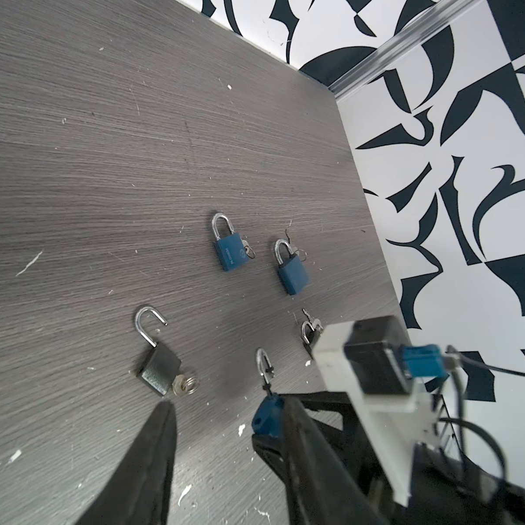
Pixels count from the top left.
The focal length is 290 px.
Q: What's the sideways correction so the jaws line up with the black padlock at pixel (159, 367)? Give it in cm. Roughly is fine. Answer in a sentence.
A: The lateral move that lines the hand up with the black padlock at pixel (159, 367) is 5 centimetres left.
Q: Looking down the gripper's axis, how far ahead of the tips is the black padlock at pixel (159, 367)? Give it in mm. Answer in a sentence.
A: Only counting the approach direction, the black padlock at pixel (159, 367) is forward of the fingertip plane by 120 millimetres.
